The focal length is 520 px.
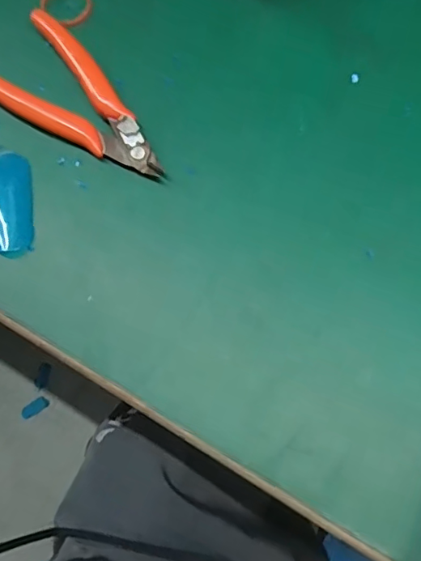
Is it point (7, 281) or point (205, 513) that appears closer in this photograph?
point (7, 281)

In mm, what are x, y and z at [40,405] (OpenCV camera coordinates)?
(-332, 246, 998)

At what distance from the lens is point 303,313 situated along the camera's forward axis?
0.259m

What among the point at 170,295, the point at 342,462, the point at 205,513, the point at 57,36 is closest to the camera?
the point at 342,462

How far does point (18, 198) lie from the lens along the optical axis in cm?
27.7

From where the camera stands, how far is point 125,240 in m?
0.269

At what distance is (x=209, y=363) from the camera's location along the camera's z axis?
9.99 inches

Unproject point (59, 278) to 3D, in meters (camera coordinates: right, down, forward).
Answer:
(-0.078, -0.001, 0.264)

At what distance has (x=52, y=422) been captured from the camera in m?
1.003

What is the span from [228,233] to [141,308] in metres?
0.060

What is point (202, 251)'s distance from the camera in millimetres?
268

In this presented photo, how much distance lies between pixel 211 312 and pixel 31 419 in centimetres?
85.8

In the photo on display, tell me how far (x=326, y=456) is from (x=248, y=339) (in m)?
0.065

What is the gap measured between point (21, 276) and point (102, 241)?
0.045 meters

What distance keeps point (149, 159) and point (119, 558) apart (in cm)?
29.9

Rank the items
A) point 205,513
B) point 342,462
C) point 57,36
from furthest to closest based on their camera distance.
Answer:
point 205,513
point 57,36
point 342,462

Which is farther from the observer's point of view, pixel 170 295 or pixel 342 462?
pixel 170 295

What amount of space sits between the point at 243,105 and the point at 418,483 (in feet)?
0.685

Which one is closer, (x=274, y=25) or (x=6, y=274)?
(x=6, y=274)

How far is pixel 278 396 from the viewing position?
24.7 centimetres

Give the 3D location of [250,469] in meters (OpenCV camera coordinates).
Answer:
(0.019, 0.088, 0.238)

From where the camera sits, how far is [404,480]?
0.235m

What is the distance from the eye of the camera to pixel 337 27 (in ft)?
0.954
